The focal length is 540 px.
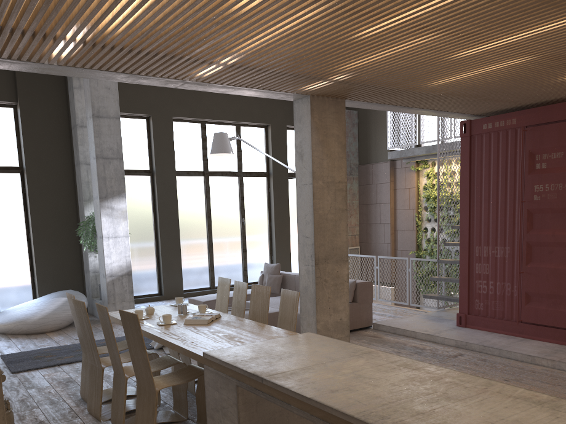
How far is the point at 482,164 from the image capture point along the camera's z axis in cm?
793

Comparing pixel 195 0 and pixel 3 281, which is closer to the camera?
pixel 195 0

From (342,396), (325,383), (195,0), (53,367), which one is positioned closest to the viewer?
(342,396)

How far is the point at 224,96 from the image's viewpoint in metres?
13.8

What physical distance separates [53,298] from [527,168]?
815cm

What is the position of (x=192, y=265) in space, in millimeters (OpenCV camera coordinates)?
(-2255, 1339, 13378)

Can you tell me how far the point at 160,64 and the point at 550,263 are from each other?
5.38m

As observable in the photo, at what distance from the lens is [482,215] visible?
26.0 feet

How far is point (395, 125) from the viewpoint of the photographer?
12731mm

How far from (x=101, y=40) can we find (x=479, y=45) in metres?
3.03

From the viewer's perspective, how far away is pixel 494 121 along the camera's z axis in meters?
7.76

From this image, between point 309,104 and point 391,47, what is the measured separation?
5.94ft

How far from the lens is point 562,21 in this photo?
13.8 ft

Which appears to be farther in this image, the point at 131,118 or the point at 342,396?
the point at 131,118

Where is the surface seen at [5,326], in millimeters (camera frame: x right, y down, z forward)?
(-4761, 1964, 9141)

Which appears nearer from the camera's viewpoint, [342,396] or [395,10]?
[342,396]

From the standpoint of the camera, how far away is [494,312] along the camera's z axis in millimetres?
7713

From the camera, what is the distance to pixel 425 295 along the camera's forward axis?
9253 millimetres

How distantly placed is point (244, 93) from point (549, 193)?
13.4 ft

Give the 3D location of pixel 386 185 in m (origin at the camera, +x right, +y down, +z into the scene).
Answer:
(2.59, -0.65, 13.66)

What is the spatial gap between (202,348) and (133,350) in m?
0.62

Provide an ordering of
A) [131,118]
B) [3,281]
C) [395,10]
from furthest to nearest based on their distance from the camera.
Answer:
[131,118]
[3,281]
[395,10]

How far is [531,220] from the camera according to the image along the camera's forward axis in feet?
23.8
